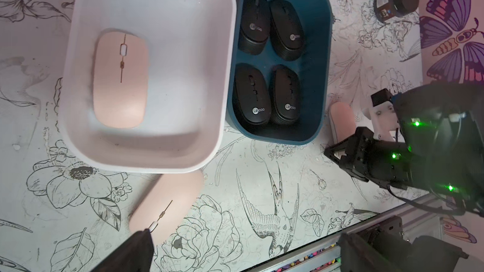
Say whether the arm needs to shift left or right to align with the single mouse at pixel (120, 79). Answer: Left.
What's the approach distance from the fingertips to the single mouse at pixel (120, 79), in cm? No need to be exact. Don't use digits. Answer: Nineteen centimetres.
